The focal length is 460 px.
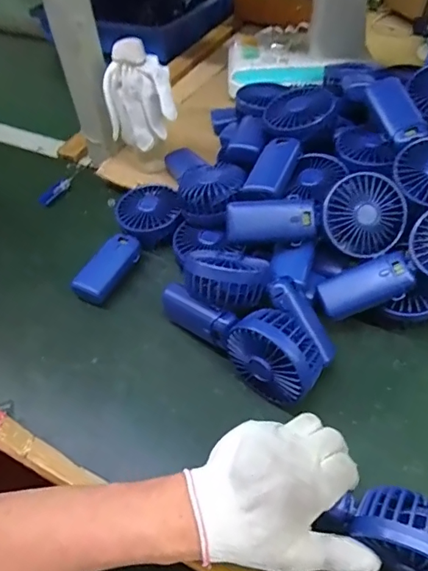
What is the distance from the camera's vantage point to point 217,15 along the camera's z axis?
100.6 cm

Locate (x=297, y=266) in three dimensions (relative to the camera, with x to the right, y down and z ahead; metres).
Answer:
(0.089, -0.020, 0.487)

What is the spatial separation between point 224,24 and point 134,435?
3.072 ft

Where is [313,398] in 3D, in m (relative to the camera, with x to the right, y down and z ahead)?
(0.096, 0.109, 0.440)

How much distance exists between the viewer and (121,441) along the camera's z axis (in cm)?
45.2

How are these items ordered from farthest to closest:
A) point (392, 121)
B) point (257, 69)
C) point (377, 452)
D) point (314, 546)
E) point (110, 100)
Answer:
point (257, 69) > point (110, 100) > point (392, 121) > point (377, 452) > point (314, 546)

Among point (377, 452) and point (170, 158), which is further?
point (170, 158)

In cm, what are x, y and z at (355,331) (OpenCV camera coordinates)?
(15.2, 4.9, 49.1)

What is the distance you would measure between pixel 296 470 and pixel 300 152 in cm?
36.6

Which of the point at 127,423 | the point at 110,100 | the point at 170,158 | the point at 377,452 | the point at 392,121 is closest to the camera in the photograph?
the point at 377,452

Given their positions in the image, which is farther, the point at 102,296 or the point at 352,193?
the point at 102,296

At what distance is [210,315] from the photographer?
1.490 ft

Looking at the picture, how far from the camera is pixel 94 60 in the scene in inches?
23.80

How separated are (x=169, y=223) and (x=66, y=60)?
257 mm

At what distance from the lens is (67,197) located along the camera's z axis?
668 millimetres

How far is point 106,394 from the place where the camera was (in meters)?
0.47

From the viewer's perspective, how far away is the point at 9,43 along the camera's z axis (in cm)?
114.5

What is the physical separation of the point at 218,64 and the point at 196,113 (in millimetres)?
197

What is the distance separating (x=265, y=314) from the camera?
1.352 ft

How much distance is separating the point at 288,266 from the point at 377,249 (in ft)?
0.31

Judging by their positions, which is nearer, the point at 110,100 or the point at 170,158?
the point at 110,100

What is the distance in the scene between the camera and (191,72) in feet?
2.90

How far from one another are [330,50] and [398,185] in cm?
38.8
